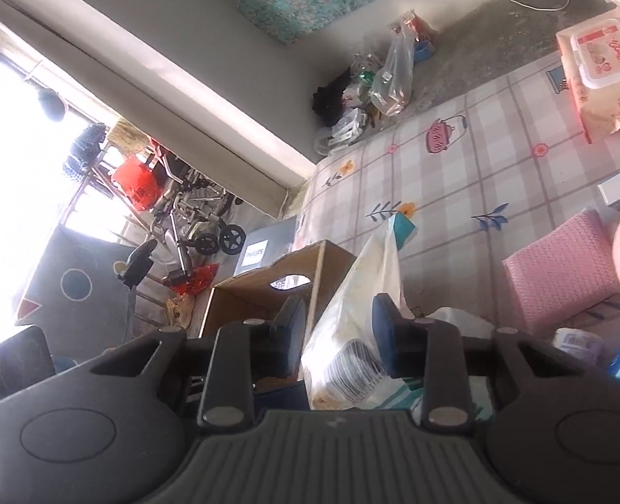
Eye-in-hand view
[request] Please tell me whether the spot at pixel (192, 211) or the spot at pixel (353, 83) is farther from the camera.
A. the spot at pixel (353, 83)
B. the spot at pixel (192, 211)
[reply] B
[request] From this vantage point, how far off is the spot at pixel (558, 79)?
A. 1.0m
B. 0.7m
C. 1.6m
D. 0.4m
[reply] D
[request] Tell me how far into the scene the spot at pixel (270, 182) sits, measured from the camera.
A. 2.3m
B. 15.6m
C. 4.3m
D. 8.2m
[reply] A
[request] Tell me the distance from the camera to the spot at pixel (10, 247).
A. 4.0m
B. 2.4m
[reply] B
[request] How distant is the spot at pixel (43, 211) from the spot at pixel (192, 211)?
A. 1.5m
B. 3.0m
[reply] A
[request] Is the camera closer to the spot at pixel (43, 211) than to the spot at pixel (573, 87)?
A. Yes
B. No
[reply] B
